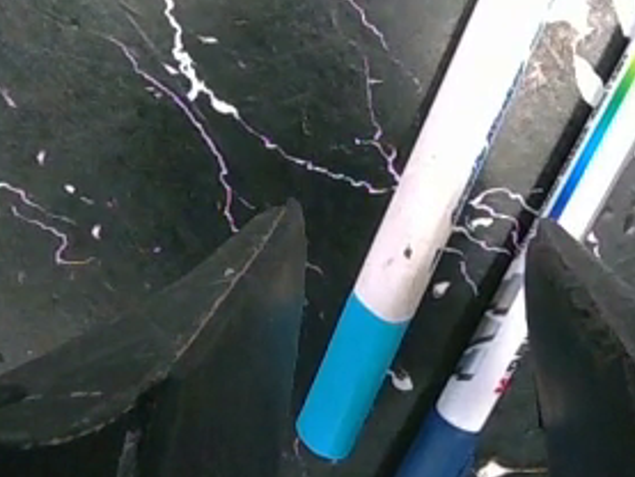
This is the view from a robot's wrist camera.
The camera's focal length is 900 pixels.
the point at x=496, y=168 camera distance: 0.170 m
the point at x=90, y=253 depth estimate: 0.173 m
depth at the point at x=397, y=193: 0.166 m
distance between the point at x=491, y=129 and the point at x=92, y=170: 0.072 m
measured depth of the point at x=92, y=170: 0.168 m
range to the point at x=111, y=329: 0.100 m
